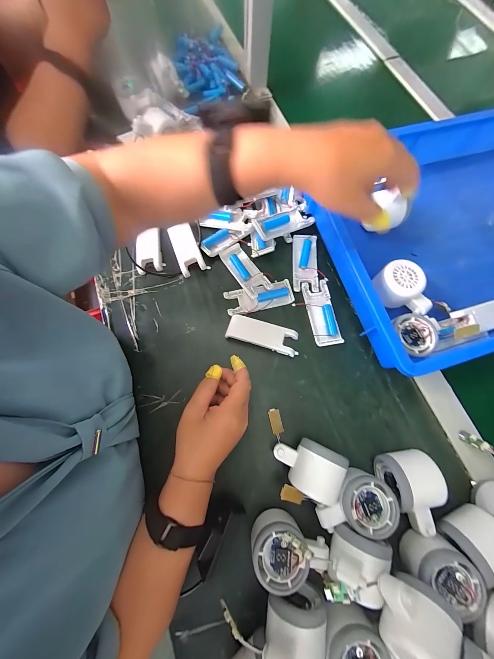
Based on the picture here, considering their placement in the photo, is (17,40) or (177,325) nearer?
(177,325)

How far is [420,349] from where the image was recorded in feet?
1.042

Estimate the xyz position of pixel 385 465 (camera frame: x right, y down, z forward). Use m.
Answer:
(0.171, 0.168, 0.304)

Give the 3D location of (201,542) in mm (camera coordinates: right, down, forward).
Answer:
(-48, 223, 259)

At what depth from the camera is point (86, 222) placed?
0.229 metres

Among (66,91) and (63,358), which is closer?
(63,358)

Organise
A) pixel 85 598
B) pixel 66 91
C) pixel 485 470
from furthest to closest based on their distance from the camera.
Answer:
pixel 66 91
pixel 485 470
pixel 85 598

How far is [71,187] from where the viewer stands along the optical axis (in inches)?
8.40

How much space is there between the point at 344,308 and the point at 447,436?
0.730ft

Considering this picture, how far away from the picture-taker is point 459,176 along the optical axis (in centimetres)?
46.7

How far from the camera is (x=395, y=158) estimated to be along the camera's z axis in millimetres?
210

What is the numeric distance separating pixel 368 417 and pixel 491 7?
3.775 feet

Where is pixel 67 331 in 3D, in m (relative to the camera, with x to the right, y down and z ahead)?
(-0.179, 0.002, 0.246)

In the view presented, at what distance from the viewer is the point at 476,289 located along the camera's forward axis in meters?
0.399

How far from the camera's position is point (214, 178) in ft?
0.751

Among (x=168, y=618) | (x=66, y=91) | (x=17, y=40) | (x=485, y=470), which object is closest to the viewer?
(x=168, y=618)

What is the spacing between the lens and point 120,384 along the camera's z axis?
0.302m

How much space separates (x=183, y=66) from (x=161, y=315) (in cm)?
58.1

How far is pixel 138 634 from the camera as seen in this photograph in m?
0.234

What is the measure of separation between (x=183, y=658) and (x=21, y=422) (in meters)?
0.305

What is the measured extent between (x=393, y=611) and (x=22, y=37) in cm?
112.5

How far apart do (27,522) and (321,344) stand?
35.1 cm

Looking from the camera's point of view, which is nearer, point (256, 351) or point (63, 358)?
point (63, 358)
